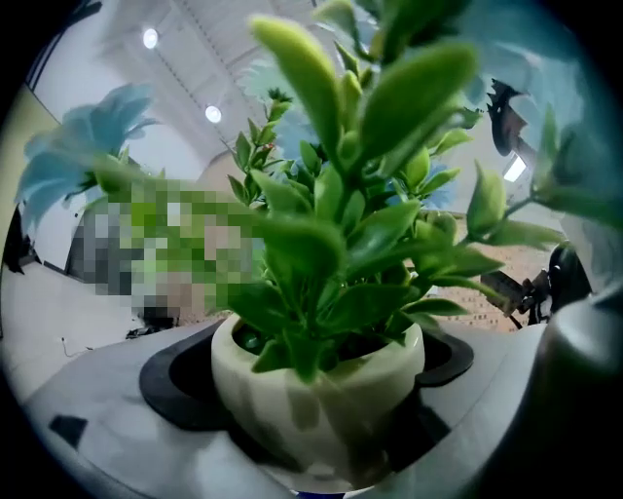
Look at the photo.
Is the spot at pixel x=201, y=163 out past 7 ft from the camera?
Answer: yes
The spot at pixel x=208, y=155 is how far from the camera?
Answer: 13.3 ft
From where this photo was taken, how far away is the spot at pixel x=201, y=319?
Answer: 5.8 ft
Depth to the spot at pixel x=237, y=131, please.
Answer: 13.2 ft
